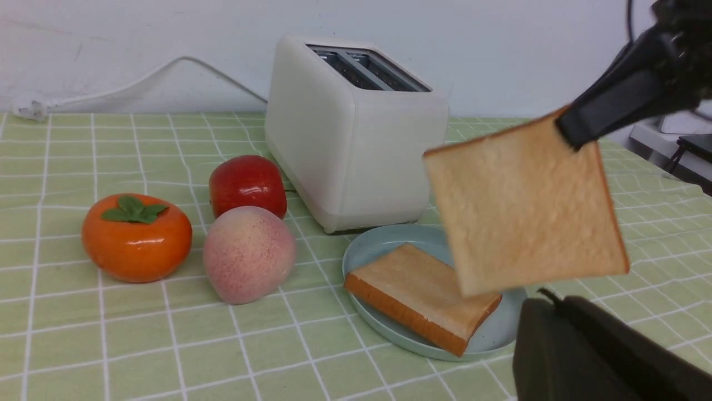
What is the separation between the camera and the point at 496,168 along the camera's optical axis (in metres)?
0.375

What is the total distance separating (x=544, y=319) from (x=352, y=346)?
33.7 centimetres

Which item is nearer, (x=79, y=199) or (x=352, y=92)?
(x=352, y=92)

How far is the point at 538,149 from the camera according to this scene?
0.361 meters

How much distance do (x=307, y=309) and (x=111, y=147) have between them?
14.17 inches

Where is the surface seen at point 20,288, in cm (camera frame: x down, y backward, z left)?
(6.6, -40.7, 27.3)

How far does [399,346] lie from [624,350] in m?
0.355

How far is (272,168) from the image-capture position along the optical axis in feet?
1.669

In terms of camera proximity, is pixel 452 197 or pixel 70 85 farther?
pixel 70 85

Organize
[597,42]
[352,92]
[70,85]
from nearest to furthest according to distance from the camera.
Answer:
[352,92]
[70,85]
[597,42]

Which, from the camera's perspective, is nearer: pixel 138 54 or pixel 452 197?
pixel 452 197

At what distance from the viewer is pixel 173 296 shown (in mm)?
432

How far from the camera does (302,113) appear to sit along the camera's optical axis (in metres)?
0.555

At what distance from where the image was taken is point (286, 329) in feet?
1.394

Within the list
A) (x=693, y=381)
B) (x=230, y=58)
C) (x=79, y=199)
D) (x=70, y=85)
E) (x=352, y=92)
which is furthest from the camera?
(x=230, y=58)

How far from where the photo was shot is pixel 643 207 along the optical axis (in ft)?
2.605

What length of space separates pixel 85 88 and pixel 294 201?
0.364m

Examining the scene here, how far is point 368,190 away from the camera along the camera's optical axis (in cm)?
51.5

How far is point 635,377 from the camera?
8.6cm

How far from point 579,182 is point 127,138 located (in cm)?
55.2

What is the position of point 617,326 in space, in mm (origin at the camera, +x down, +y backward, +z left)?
(24, -101, -51)

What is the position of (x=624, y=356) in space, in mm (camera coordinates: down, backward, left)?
(27, -91, -48)

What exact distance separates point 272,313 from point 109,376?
13.3 centimetres
